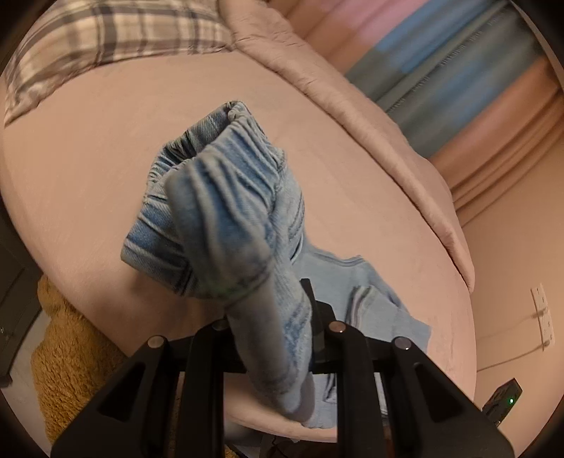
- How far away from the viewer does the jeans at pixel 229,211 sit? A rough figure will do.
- Depth: 2 inches.
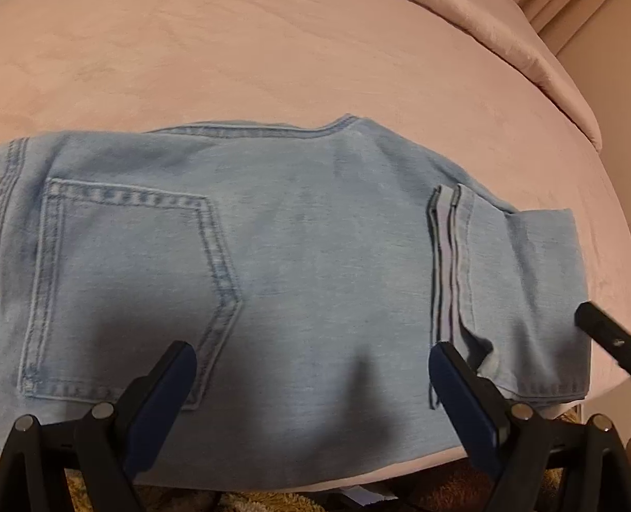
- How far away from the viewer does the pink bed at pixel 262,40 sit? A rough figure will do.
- Depth: 9 inches.
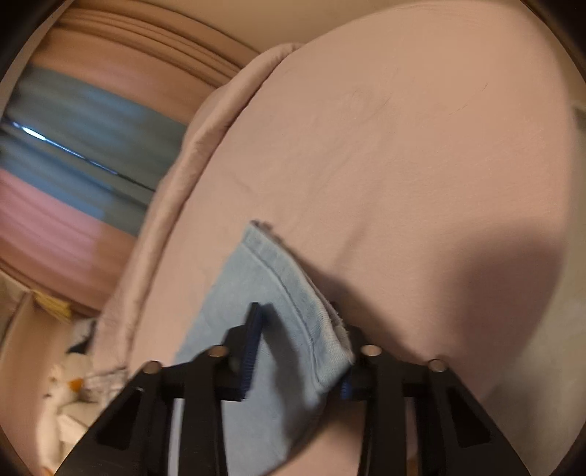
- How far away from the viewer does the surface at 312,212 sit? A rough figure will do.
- Depth: 8 inches.
